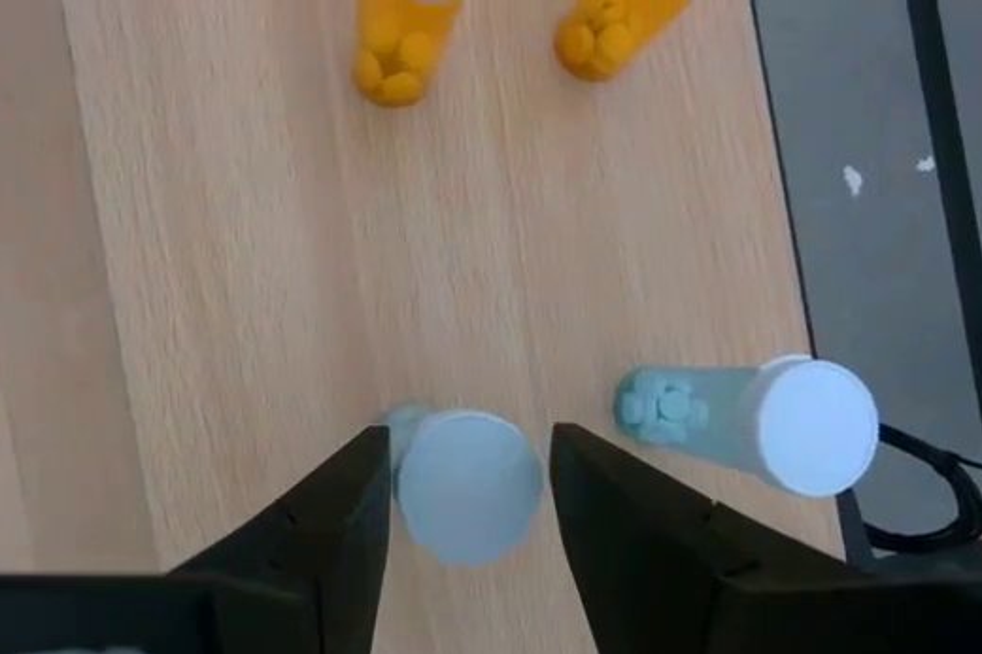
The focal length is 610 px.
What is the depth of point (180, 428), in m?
0.160
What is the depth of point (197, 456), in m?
0.160
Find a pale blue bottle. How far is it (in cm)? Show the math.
Pixel: (465, 484)
Opposite edges: (457, 408), (480, 563)
Span in pixels = sqrt((480 - 457)^2 + (563 - 408)^2) = 157 px
Actual span: about 2.7 cm
Depth = focal length * actual span / span in pixels = 610 * 2.7 / 157 = 10.5 cm
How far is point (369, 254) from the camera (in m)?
0.168
